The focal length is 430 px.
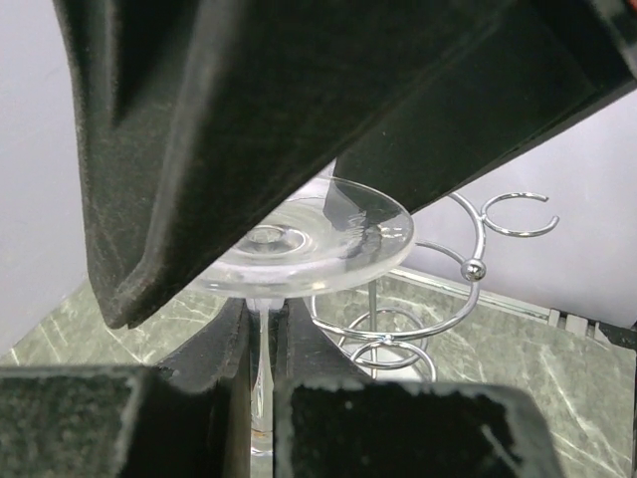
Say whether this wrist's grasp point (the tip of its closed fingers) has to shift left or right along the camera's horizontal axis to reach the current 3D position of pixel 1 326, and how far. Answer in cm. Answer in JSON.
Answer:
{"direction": "left", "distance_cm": 41.4}

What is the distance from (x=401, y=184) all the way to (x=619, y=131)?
0.392 metres

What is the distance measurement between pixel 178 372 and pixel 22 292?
630 millimetres

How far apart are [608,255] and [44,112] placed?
0.705 metres

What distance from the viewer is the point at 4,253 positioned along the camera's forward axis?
1.746ft

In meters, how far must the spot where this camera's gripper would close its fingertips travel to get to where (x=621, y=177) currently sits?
0.430

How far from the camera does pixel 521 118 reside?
0.327 feet

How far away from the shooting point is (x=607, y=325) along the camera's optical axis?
1.741 feet

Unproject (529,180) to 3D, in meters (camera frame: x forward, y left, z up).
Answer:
(0.481, -0.228, 0.063)

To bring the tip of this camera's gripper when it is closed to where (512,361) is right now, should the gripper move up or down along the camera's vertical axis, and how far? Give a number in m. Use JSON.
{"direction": "down", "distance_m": 0.118}

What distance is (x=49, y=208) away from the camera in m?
0.572

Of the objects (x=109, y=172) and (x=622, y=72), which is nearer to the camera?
(x=109, y=172)

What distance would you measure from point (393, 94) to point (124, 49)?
1.29 inches

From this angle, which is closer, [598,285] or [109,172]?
[109,172]

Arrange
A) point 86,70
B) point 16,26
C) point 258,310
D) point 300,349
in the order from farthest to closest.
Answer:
point 16,26 > point 258,310 > point 300,349 > point 86,70

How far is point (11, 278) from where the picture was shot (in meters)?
0.548

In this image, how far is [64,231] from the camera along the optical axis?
600mm

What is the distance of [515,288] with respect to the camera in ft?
1.906

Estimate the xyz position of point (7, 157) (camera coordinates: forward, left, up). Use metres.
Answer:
(0.509, 0.389, 0.102)

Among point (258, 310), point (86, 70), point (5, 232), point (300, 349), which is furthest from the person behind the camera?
point (5, 232)

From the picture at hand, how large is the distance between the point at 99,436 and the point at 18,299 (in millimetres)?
668

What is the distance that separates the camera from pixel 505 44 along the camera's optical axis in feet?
0.318

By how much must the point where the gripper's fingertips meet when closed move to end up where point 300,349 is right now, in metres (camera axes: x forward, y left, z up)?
(-0.061, -0.012, -0.004)

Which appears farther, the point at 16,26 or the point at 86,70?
the point at 16,26

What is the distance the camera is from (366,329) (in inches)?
21.09

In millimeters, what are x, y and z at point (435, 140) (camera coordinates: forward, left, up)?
(112, -30, 25)

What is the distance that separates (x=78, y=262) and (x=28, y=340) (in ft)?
0.420
